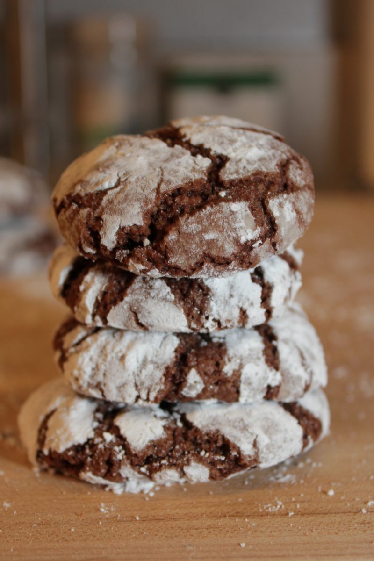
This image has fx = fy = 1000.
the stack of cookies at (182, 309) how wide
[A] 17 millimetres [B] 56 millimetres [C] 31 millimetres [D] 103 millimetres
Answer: [B]
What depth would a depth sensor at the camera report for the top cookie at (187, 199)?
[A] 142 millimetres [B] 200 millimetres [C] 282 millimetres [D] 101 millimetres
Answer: [B]
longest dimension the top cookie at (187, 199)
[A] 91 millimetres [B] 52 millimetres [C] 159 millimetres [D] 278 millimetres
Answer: [B]
